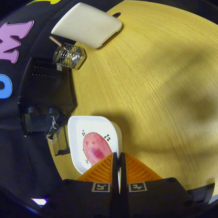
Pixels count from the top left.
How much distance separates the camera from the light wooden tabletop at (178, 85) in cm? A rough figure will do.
That's 13cm.

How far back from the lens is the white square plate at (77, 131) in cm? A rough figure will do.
Close to 26cm.

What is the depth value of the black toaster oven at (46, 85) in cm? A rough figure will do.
Estimated at 31cm.

